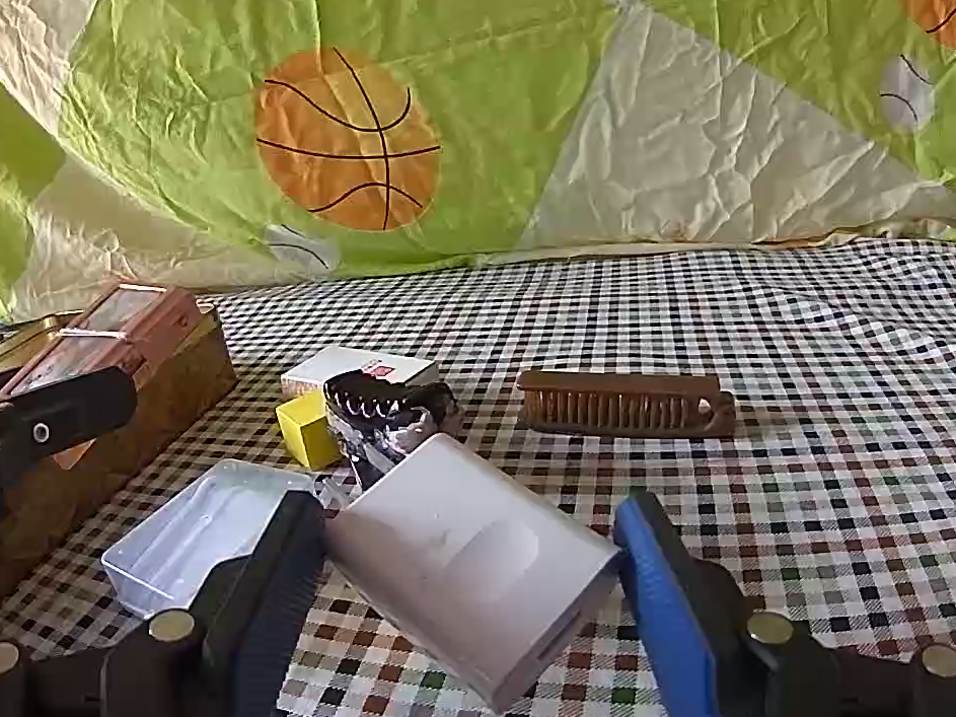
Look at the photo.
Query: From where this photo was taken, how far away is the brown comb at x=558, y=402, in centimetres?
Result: Approx. 27 centimetres
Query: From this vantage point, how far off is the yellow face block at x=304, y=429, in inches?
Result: Approx. 11 inches
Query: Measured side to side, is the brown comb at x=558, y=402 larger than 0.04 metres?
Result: No
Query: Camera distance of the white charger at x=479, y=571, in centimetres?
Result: Approx. 10 centimetres
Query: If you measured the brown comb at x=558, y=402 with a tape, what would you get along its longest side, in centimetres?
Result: Approx. 9 centimetres
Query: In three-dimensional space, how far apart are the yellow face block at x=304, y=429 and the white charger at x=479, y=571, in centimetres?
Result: Approx. 18 centimetres
